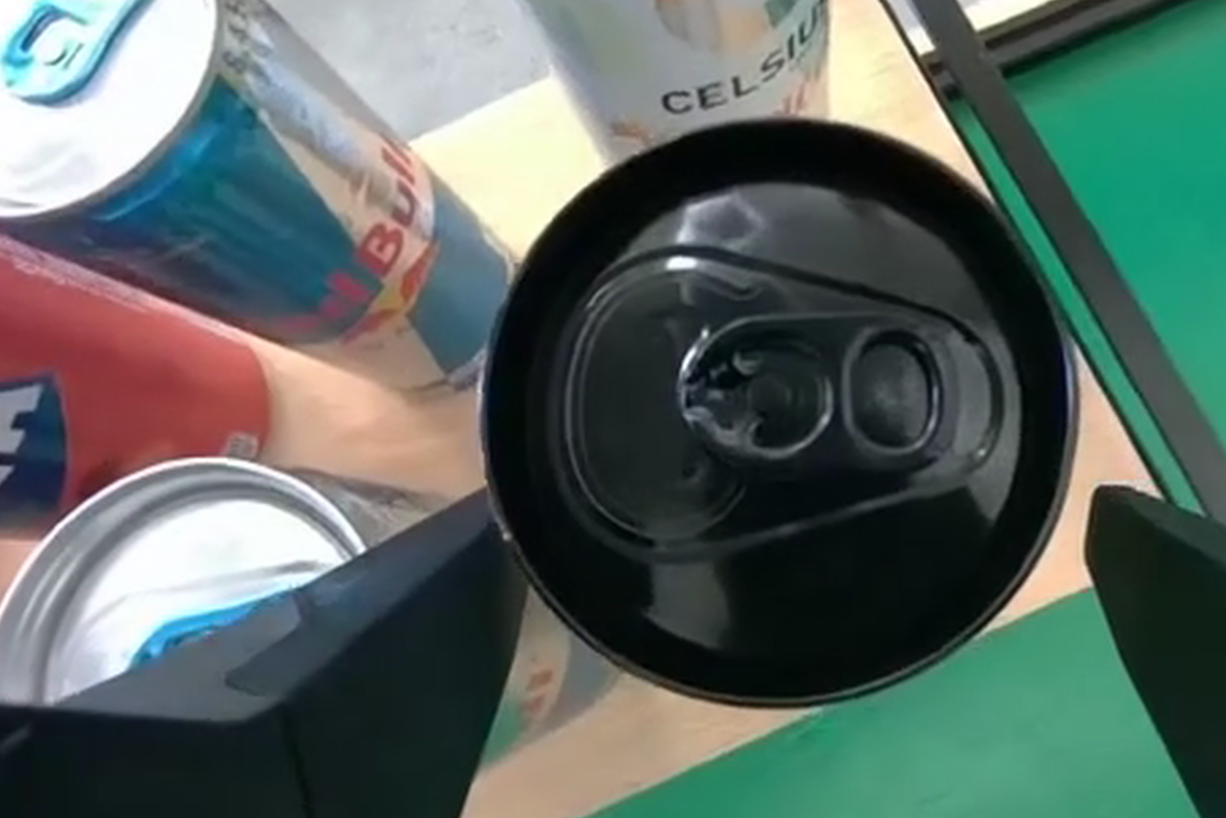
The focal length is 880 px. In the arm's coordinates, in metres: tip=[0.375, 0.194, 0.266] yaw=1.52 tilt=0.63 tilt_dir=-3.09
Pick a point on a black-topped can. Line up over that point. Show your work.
Black-topped can: at (780, 402)
Going straight down, the gripper lands at: (813, 522)
Offset right in the picture: about -0.003 m
Offset up in the picture: about 0.009 m
Picture right, in the arm's axes = (cos(yaw), sin(yaw)) = (cos(1.52), sin(1.52)) = (0.051, 0.999)
Picture up, in the arm's axes = (-sin(yaw), cos(yaw)) = (-0.999, 0.051)
Move = offset right * picture right + offset up * picture up = -0.003 * (0.051, 0.999) + 0.009 * (-0.999, 0.051) = (-0.009, -0.003) m
New position = tip + move = (0.375, 0.194) + (-0.009, -0.003) = (0.366, 0.191) m
Length of the move = sqrt((-0.009)^2 + (-0.003)^2) = 0.009 m
Lined up already (within 0.02 m)? 0.009 < 0.02, so yes
